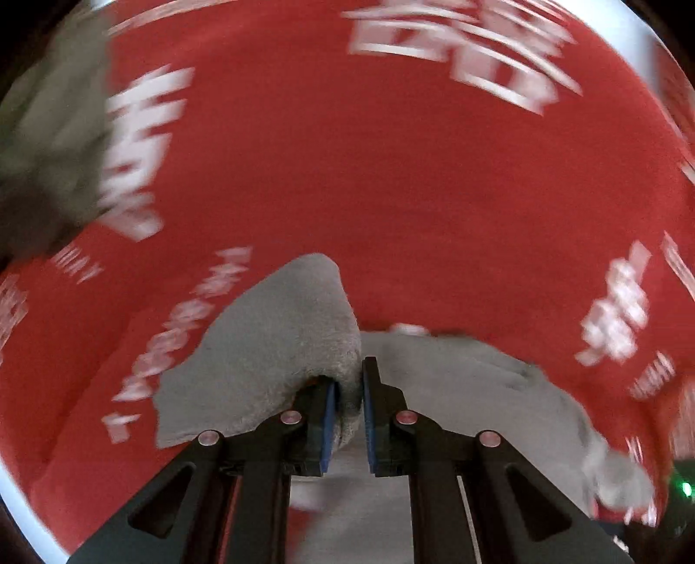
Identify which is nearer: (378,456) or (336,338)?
(378,456)

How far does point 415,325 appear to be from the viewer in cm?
33.2

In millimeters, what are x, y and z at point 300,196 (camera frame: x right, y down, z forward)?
(-53, -106, 271)

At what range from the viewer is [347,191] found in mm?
259

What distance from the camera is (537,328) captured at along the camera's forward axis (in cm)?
29.7

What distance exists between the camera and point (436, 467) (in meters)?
0.056

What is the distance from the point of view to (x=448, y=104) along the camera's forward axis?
202mm

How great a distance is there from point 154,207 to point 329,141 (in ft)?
0.957

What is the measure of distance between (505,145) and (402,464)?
0.286 m

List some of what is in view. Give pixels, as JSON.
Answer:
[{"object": "sleeve", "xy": [282, 347]}]

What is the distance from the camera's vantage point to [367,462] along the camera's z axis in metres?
0.201

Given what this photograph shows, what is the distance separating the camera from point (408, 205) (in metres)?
0.254

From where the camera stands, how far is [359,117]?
22.4 centimetres

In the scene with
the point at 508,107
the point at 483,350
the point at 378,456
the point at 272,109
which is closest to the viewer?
the point at 378,456

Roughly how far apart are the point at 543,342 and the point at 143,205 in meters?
0.643

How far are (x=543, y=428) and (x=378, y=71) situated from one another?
1.582ft

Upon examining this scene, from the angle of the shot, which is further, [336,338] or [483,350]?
[483,350]

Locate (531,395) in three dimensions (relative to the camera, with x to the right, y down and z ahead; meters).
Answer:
(0.263, 0.145, 0.304)
